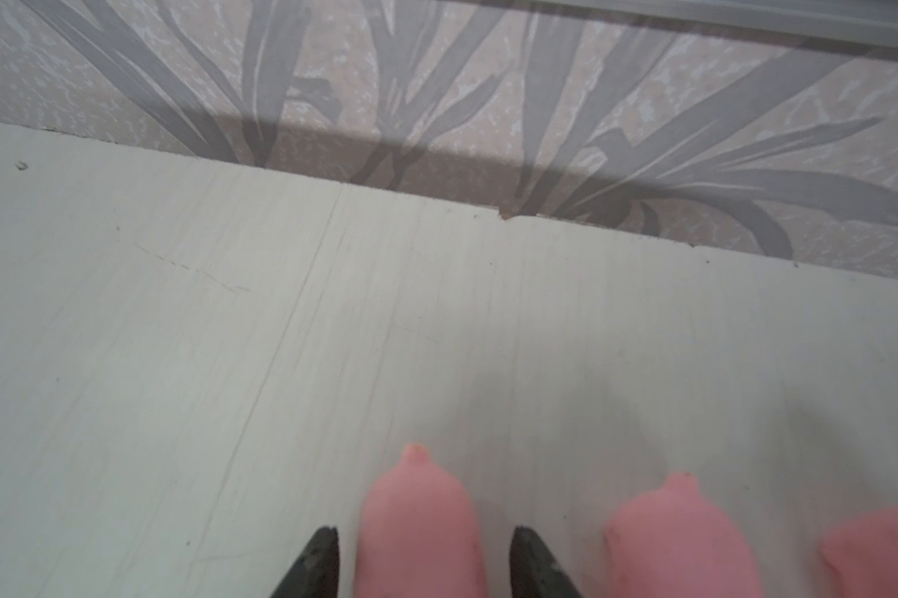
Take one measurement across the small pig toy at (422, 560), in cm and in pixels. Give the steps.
Real span ≈ 2.8 cm
Edges: (357, 548), (484, 572)
Apparent span = √((484 − 357)² + (572 − 548)²) = 129 px
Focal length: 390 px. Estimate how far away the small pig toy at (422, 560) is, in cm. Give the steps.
Depth = focal length × real span / apparent span = 390 × 2.8 / 129 = 8.5 cm
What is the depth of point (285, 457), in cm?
11.6
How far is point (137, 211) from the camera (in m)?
0.161
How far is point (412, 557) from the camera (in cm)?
8.2
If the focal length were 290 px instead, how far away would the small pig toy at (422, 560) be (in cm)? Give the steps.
Depth = focal length × real span / apparent span = 290 × 2.8 / 129 = 6.3 cm
